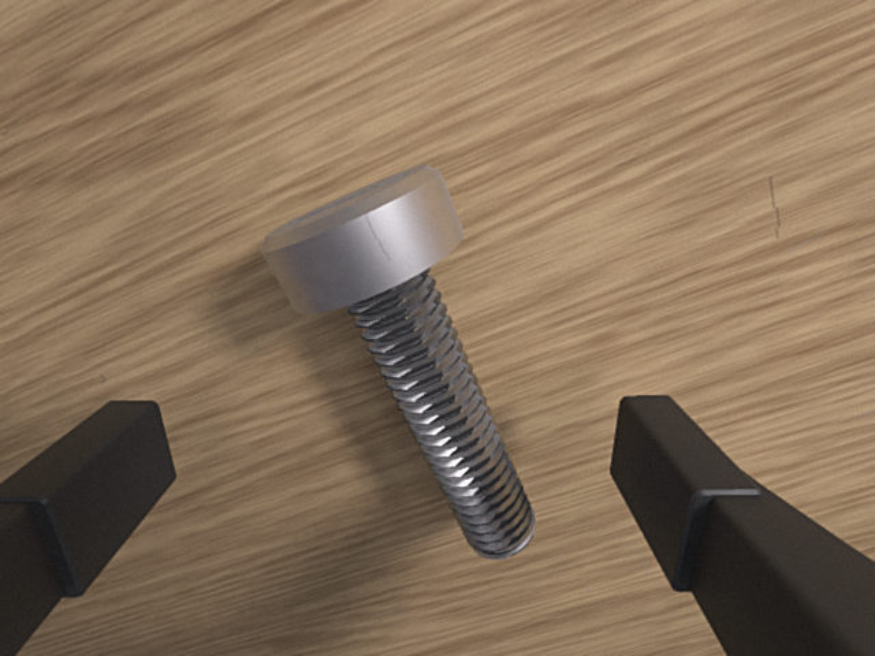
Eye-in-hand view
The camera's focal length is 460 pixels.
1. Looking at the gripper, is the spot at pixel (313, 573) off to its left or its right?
left
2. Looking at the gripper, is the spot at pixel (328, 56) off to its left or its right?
left
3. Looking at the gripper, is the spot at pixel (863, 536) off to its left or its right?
right
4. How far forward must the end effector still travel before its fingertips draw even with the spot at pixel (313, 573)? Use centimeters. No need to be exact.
4 centimeters
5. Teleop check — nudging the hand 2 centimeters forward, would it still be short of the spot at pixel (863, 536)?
yep
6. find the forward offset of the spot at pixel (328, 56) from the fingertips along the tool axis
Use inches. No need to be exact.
1 inch
